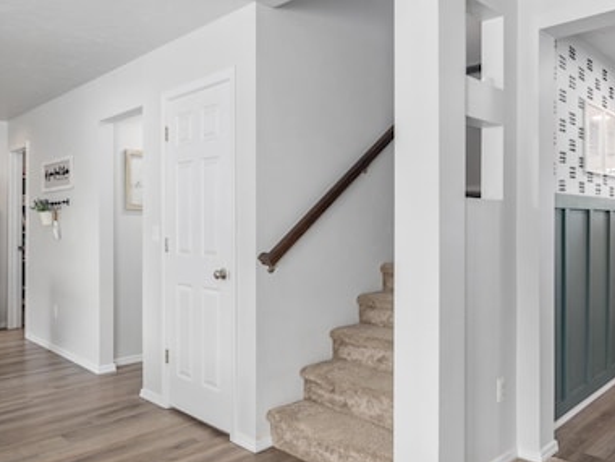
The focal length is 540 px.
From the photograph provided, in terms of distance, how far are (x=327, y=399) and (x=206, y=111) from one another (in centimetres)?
181

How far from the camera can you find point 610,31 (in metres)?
3.42

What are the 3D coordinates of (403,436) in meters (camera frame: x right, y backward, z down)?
(0.39, -2.18, 0.83)

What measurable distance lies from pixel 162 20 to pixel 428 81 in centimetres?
185

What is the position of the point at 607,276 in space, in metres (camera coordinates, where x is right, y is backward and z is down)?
(2.12, -3.74, 0.32)

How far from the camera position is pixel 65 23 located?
10.8 feet

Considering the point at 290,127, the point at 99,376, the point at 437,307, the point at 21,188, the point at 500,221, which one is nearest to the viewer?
the point at 437,307

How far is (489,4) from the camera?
2480 millimetres

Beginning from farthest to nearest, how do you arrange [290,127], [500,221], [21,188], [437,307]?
[21,188], [290,127], [500,221], [437,307]

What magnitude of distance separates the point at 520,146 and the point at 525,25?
0.62m

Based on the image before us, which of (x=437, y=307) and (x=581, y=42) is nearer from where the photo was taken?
(x=437, y=307)

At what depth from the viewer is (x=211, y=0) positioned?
115 inches

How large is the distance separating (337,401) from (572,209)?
1.82 m

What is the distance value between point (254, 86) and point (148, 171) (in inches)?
49.4

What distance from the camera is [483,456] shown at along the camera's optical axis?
8.12 feet

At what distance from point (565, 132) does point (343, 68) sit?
142 centimetres

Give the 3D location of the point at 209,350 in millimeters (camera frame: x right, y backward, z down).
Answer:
(-574, -3259, 709)

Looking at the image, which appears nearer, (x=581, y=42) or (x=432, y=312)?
(x=432, y=312)

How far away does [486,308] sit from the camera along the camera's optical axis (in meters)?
2.47

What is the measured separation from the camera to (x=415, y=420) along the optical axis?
214 cm

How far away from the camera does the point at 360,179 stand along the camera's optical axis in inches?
134

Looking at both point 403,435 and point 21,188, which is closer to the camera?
point 403,435

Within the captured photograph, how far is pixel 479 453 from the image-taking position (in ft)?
8.05
